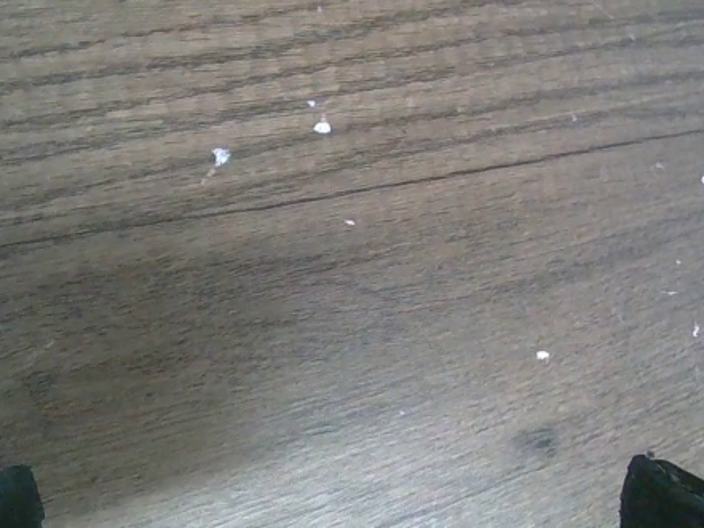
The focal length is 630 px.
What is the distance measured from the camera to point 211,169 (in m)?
0.176

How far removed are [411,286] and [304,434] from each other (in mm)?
55

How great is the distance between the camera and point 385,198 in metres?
0.195

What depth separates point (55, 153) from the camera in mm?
161

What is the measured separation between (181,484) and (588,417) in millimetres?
133

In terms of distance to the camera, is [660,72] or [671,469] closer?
[671,469]

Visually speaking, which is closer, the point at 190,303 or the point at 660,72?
the point at 190,303

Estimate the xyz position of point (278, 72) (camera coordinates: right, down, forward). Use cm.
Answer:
(-2.2, -5.8, 18.8)

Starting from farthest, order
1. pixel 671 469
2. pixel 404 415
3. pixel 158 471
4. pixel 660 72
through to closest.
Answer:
pixel 660 72 > pixel 404 415 > pixel 158 471 > pixel 671 469

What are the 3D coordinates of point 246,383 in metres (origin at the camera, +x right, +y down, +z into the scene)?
(-0.029, 0.033, 0.171)

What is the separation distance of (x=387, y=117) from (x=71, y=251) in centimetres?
10.3

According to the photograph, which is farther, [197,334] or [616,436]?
[616,436]

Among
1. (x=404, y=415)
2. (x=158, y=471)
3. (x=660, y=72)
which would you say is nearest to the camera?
(x=158, y=471)

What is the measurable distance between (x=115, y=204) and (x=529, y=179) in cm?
13.5

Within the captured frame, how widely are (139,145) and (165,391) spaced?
67 mm

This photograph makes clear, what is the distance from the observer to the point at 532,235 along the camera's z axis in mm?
213

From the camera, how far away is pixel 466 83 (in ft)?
0.698

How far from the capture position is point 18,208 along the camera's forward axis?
156 mm

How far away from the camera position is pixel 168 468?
0.525 feet

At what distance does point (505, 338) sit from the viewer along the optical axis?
0.666ft

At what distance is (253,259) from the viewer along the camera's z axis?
6.96 inches

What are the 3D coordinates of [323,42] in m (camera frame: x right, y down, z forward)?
(-0.009, -0.069, 0.195)
